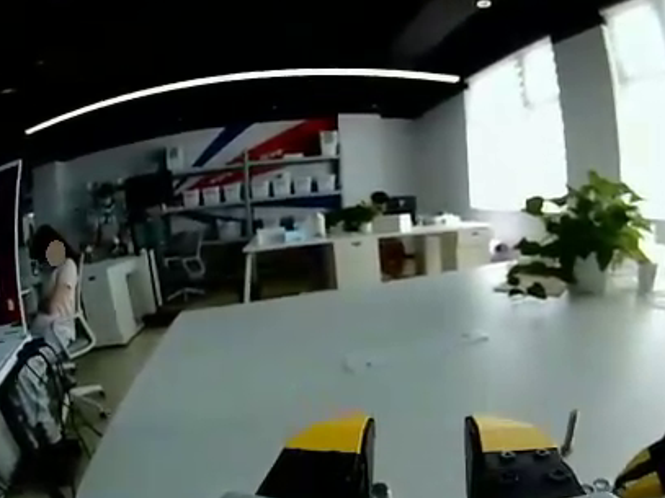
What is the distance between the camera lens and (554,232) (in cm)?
83.0

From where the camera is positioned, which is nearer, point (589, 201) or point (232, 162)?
point (589, 201)

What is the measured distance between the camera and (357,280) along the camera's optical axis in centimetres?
298.9

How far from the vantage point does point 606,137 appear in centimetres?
191.9

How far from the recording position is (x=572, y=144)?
229.9cm

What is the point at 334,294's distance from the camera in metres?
1.10

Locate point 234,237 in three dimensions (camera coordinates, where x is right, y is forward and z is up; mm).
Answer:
(-1449, 4955, 174)

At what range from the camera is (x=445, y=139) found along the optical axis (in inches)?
181.65

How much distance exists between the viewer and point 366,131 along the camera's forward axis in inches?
211.37

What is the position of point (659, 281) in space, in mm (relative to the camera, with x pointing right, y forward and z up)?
(1032, 739, -94)

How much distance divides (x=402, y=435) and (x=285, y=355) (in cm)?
34.5

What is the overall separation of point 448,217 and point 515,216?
0.74 metres

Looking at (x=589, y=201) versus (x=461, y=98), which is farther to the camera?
(x=461, y=98)

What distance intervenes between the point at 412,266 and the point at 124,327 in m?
3.28

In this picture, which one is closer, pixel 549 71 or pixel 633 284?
pixel 633 284

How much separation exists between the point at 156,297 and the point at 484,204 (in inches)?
155.59

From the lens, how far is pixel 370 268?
2.99 m

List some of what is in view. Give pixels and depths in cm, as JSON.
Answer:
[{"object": "curved white strip light", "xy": [244, 77], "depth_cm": 342.5}, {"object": "leafy green potted plant", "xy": [582, 234], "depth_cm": 73.0}]
